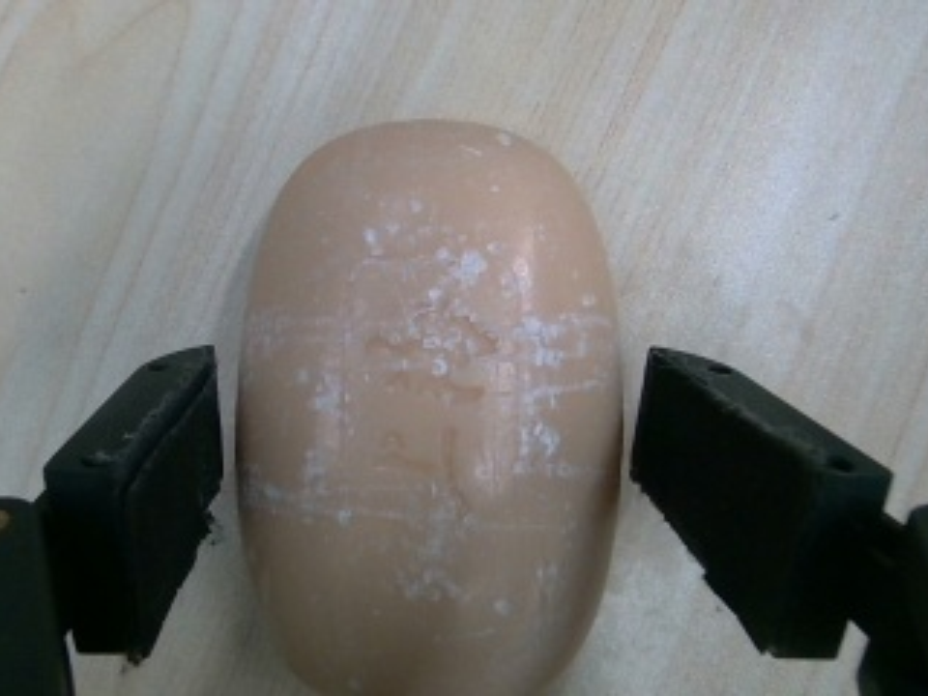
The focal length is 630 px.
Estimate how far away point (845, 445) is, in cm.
6.6
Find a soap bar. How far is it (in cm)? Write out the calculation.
Location: (430, 390)
Edges: (239, 408), (619, 408)
Apparent size = 619 - 239 = 380 px
Physical size ≈ 4.8 cm
Distance = focal length * physical size / apparent size = 630 * 4.8 / 380 = 8.0 cm
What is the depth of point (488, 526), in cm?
8.5
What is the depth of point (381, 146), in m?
0.084
